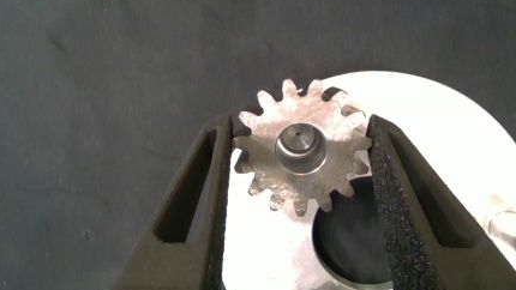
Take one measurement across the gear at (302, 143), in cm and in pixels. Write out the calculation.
Real size ≈ 3.8 cm
Edges: (300, 215), (304, 94)
Size in pixels = √((304 − 300)² + (215 − 94)²) = 121 px
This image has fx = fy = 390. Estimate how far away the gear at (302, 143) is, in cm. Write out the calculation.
Depth = focal length × real size / size in pixels = 390 × 3.8 / 121 = 12.2 cm
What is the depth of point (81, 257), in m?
0.187
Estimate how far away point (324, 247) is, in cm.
17.3
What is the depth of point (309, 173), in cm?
11.7
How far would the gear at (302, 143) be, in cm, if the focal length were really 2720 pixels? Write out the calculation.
Depth = focal length × real size / size in pixels = 2720 × 3.8 / 121 = 85.4 cm
